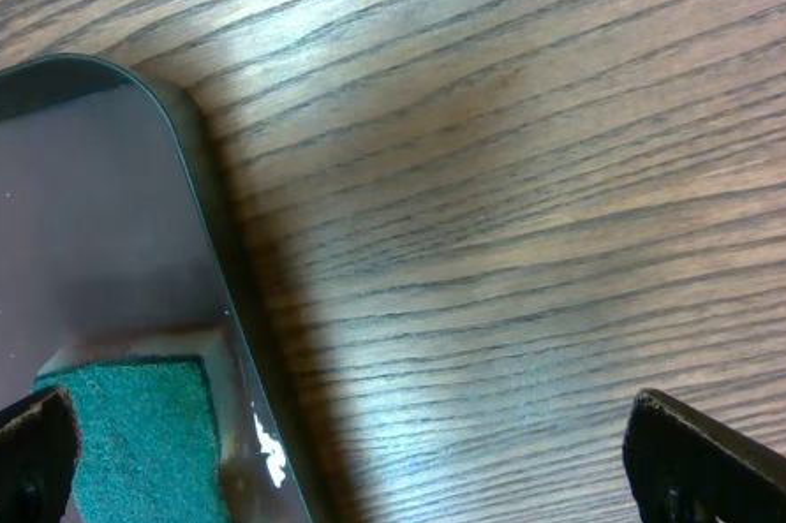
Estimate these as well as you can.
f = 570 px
Q: Could you estimate how far the rough green sponge located at [145, 485] is from the fingertips of the gripper? Answer in cm. Digits only.
A: 11.1
